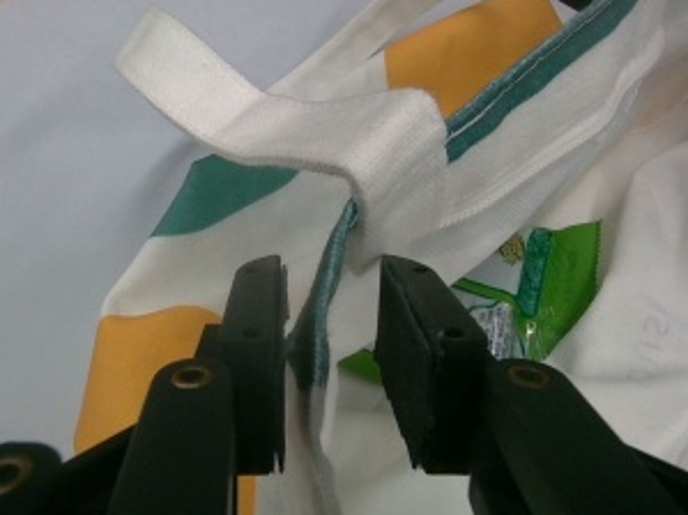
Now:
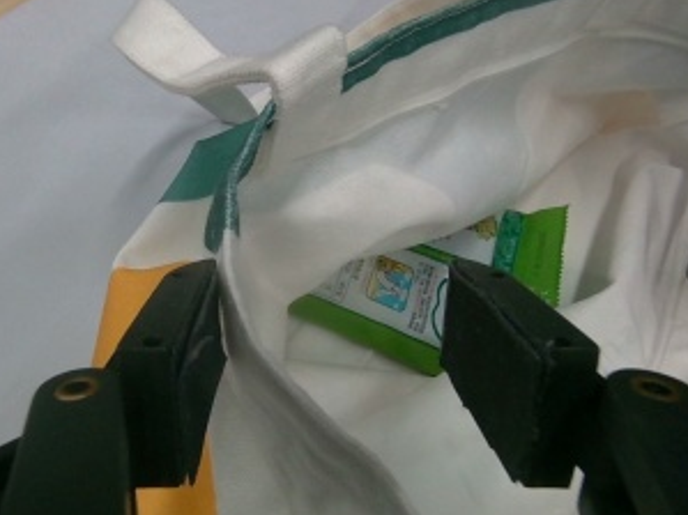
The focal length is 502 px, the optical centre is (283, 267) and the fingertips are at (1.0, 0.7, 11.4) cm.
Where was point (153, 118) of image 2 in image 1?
[146, 131]
